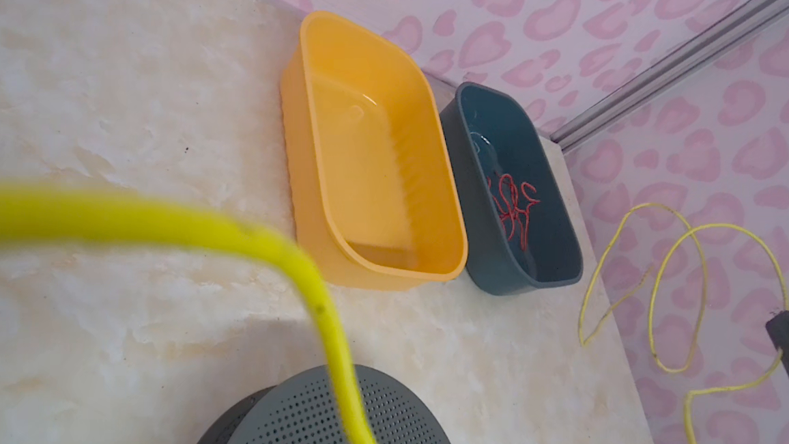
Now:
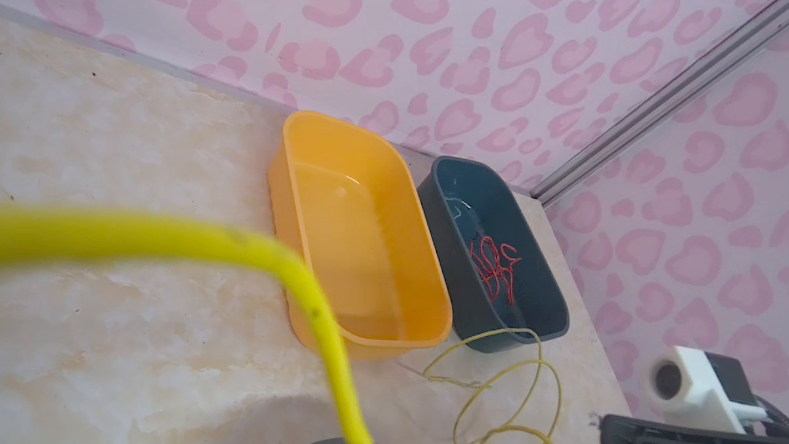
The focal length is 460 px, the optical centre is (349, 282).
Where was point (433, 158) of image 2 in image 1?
[455, 86]
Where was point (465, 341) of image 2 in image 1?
[476, 281]
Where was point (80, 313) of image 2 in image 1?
hidden
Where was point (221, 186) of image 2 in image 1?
[229, 90]
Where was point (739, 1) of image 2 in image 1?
out of view
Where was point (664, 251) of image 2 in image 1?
[684, 208]
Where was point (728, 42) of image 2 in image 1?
out of view
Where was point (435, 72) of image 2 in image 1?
out of view
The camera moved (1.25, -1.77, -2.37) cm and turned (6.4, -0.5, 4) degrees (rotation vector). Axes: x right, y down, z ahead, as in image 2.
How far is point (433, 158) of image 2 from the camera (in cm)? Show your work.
Same point in image 1: (455, 86)
Lens distortion: small, but non-square pixels can throw off triangulation
Depth ≈ 73.5 cm
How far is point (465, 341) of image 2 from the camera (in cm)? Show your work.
Same point in image 1: (476, 281)
Lens distortion: small
Without the rotation = (476, 281) rotated by (-6.4, 0.5, -4) degrees = (482, 324)
Parallax in x = 482 − 465 = 17 px
Pixels from centre = 482 − 349 = 133 px
Depth = (focal length × move right − pixels from centre × move ahead) ÷ parallax = (460 × 1.25 − 133 × (-2.37)) ÷ 17 = (575 − (-315.21)) ÷ 17 = 890.21 ÷ 17 = 52.4 cm
